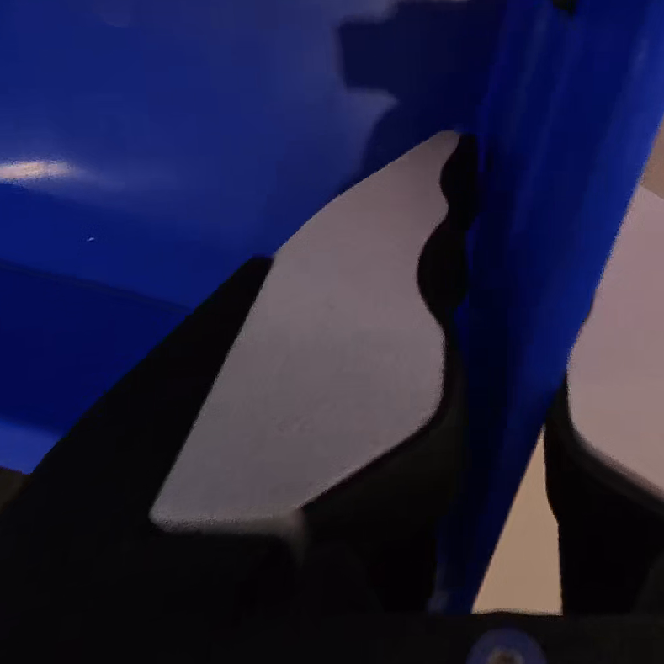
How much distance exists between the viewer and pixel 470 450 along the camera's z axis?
0.347ft

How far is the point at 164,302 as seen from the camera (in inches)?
8.69

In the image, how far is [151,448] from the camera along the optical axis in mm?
78

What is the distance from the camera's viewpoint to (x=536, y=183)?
89 mm

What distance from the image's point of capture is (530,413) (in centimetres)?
8.2
